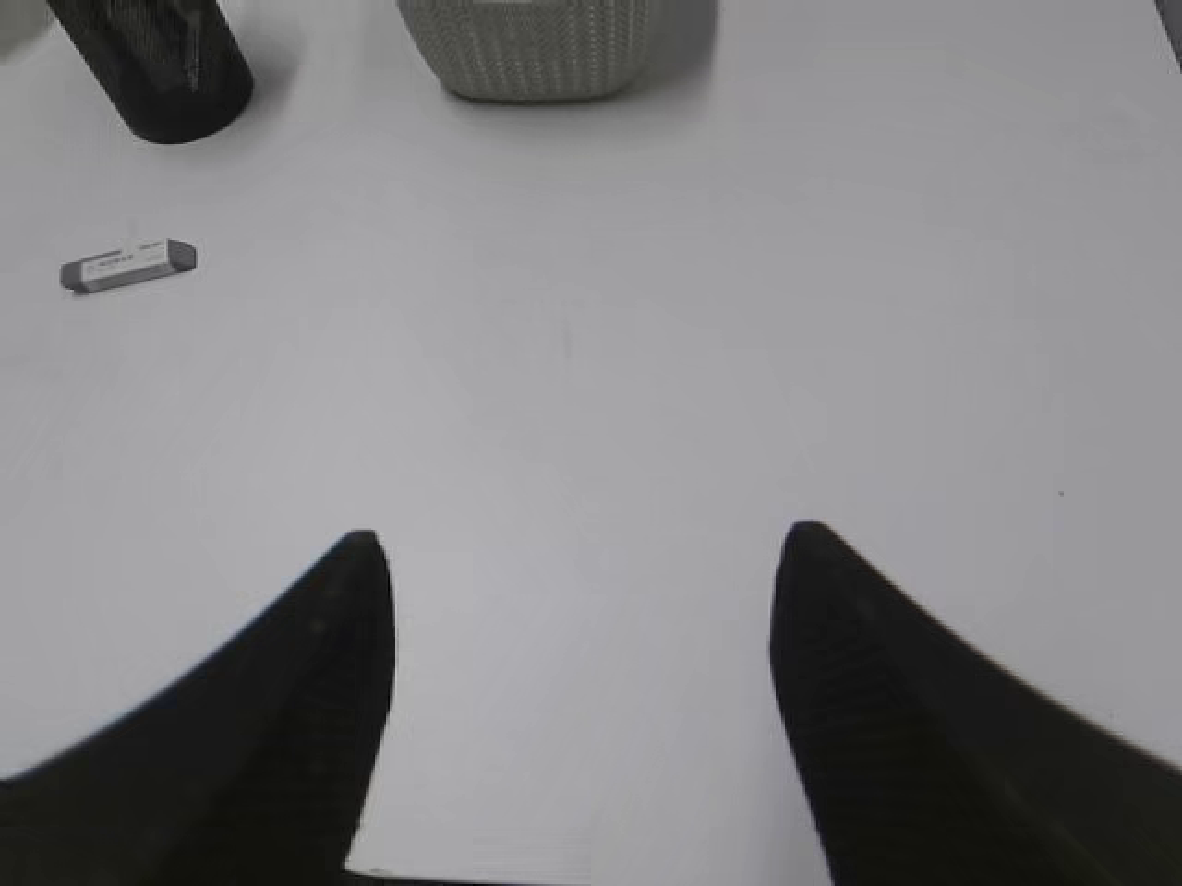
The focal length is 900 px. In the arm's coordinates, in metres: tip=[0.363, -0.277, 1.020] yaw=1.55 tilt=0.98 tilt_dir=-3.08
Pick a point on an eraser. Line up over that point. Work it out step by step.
Eraser: at (130, 266)
Spot straight below the gripper: (656, 827)
Gap right in the image: about -0.249 m
Gap up in the image: about 0.261 m
Image right, in the arm's axes = (cos(yaw), sin(yaw)) = (cos(1.55), sin(1.55)) = (0.021, 1.000)
Image up, in the arm's axes = (-sin(yaw), cos(yaw)) = (-1.000, 0.021)
Move = gap right * image right + gap up * image up = -0.249 * (0.021, 1.000) + 0.261 * (-1.000, 0.021) = (-0.266, -0.244) m
Target = tip + move = (0.363, -0.277) + (-0.266, -0.244) = (0.097, -0.521) m
Distance to move = sqrt((-0.266)^2 + (-0.244)^2) = 0.361 m
Lined up before the move (within 0.02 m)? 0.361 >= 0.02, so no
